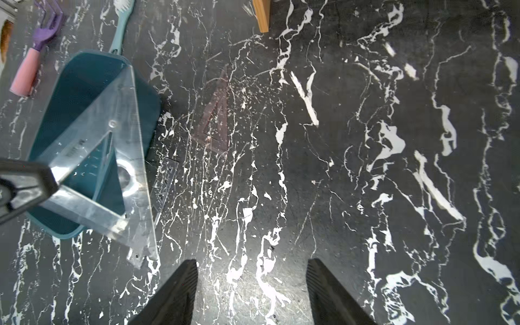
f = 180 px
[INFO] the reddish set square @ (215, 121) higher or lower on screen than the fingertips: higher
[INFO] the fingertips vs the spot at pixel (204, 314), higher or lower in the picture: higher
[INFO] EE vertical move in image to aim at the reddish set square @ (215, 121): up
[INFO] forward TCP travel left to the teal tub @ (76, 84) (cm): 28.7
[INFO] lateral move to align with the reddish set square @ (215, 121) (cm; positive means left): 6.3
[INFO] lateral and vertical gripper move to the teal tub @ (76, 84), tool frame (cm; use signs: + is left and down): [32.3, -6.3]
